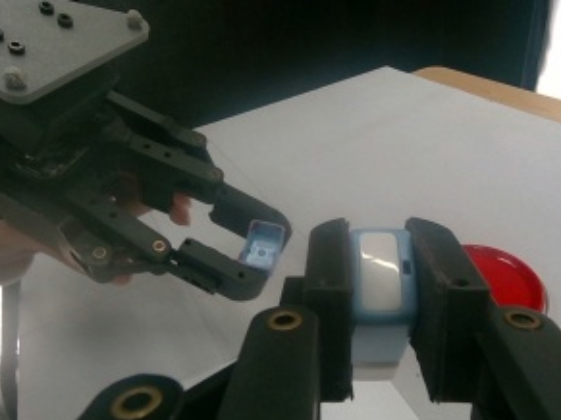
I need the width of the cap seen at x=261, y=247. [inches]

~0.6 in

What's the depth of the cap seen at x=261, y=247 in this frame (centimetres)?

~19.3 cm

